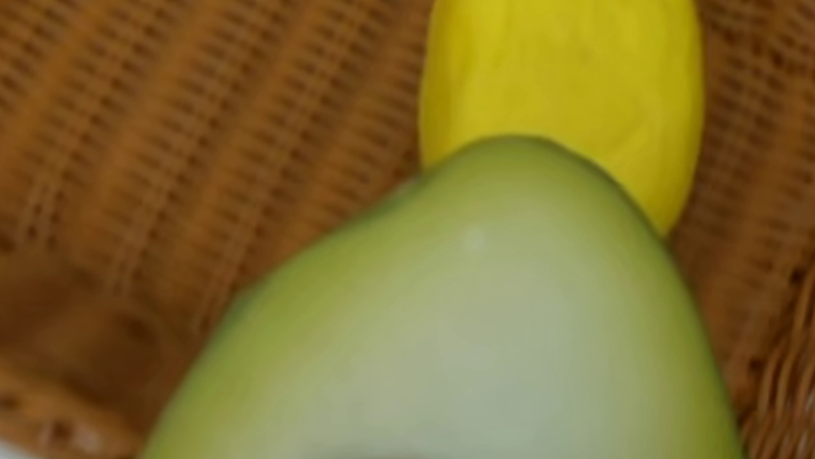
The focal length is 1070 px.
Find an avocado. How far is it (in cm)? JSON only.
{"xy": [495, 331], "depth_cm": 9.3}
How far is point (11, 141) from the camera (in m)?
0.26
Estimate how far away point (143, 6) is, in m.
0.27
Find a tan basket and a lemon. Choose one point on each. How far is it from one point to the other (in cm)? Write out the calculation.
Tan basket: at (134, 77), depth: about 26.5 cm
Lemon: at (566, 36), depth: about 20.5 cm
Offset across the image: about 9.6 cm
Depth offset = 26.5 - 20.5 = 6.0 cm
Total distance = sqrt(offset across the image^2 + depth offset^2) = sqrt(9.6^2 + 6.0^2) = 11.3 cm
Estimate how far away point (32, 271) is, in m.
0.24
